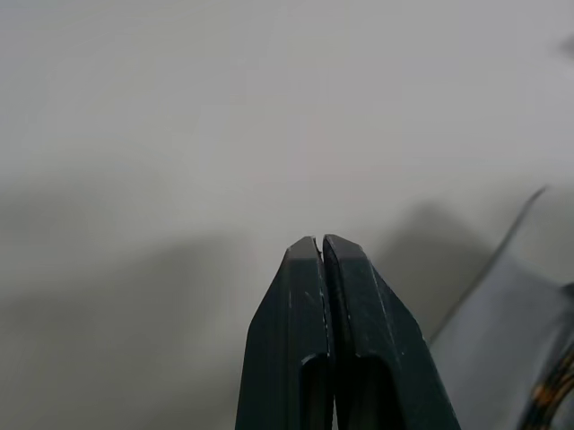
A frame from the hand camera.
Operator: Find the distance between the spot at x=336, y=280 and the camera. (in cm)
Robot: roughly 7 cm
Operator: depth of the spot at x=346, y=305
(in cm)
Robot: roughly 6 cm
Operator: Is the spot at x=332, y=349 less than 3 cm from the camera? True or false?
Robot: false
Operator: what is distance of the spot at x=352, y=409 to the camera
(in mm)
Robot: roughly 63 mm
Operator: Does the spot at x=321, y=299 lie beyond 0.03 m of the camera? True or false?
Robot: true
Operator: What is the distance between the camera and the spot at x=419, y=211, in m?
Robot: roughly 0.20 m
